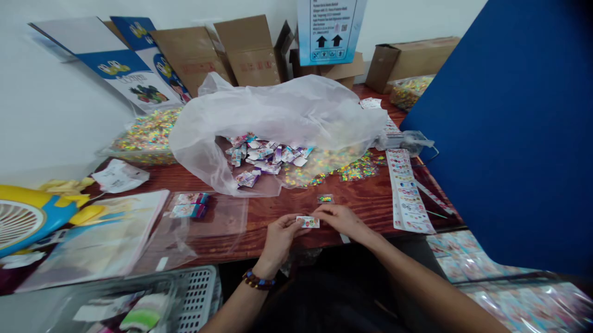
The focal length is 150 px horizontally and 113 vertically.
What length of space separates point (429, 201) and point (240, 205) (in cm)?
54.7

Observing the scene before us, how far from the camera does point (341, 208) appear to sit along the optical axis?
1.048 feet

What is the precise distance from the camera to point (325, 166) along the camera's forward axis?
46.7 cm

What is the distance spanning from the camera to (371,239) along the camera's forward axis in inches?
10.58

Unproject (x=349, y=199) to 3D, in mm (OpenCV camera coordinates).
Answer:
(145, 135, 427)

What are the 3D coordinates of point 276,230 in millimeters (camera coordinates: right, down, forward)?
(-49, 179, 301)

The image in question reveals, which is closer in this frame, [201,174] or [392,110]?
[201,174]

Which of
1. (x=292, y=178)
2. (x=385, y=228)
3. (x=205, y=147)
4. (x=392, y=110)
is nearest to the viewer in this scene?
(x=205, y=147)

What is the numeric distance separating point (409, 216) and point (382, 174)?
6.94 inches

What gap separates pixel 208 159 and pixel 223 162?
0.210 feet

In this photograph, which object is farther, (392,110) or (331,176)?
(392,110)

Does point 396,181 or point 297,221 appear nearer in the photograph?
point 297,221

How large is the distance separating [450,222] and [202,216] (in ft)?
2.197

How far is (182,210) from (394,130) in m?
0.759

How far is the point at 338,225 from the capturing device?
0.303 metres

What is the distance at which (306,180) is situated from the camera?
472 mm

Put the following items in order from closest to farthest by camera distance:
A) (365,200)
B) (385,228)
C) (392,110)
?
(385,228), (365,200), (392,110)

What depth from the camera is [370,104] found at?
2.255ft

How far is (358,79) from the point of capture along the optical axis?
1.046 meters

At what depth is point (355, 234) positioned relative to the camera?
27.8 centimetres

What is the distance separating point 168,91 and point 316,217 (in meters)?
0.992

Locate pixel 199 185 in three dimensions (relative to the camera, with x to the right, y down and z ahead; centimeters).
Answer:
(-34.6, 9.4, 50.1)

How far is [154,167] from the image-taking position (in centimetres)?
58.6
